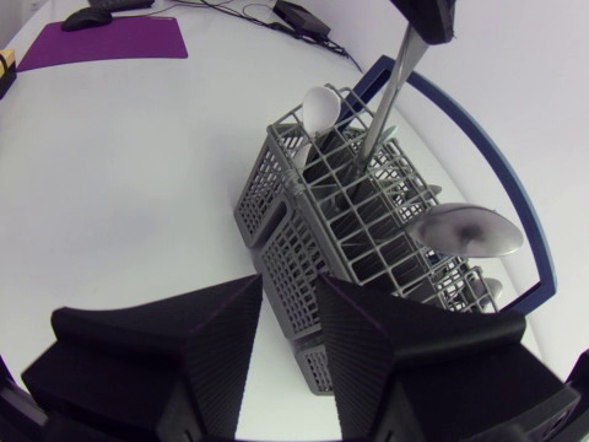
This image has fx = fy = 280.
Given point (455,152) and point (313,149), the farther one from the lens is point (455,152).
Of point (323,141) and point (220,73), the one in front from the camera's view is point (323,141).
Measured in 3D, the distance from point (313,149) to point (184,178) is one hundred sixty-one millimetres.
Out of point (184,178) and point (92,26), closest to the camera is point (184,178).
Relative to the camera, point (103,193) sits at a depth of two hundred thirty-nine millimetres.
